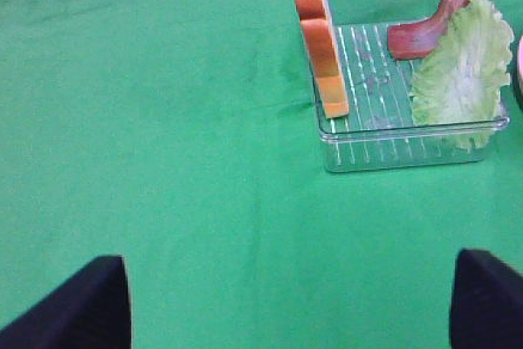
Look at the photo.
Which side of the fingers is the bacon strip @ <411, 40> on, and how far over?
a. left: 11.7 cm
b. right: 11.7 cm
b
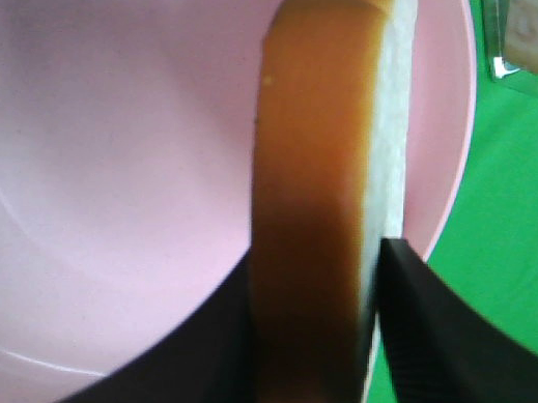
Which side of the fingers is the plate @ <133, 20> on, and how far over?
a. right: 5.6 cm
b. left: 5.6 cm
b
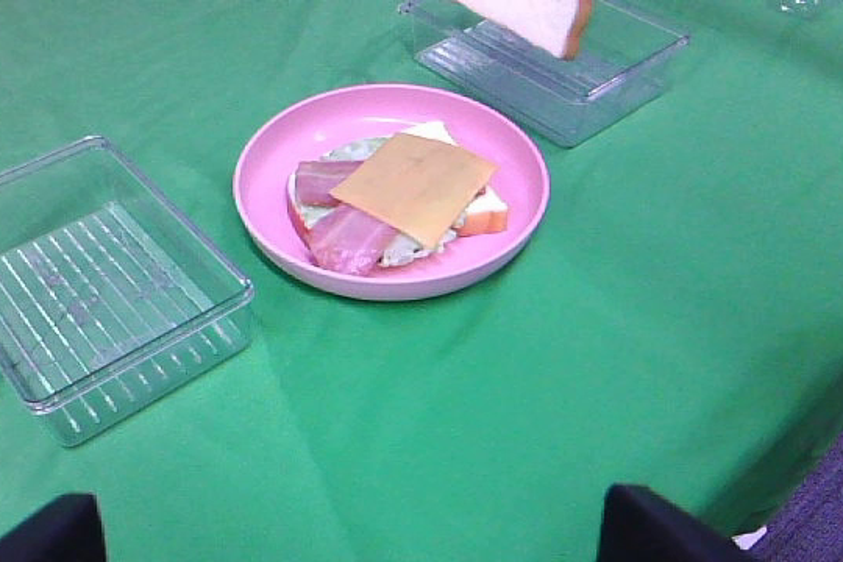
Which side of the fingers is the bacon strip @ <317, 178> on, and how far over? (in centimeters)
Left: 1.5 cm
